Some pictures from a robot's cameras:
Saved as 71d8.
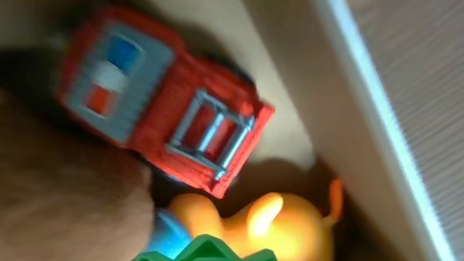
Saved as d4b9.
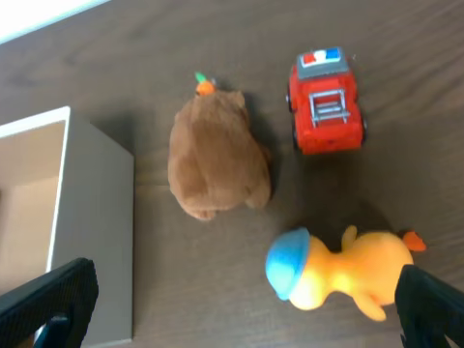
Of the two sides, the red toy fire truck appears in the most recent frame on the right.
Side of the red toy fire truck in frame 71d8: left.
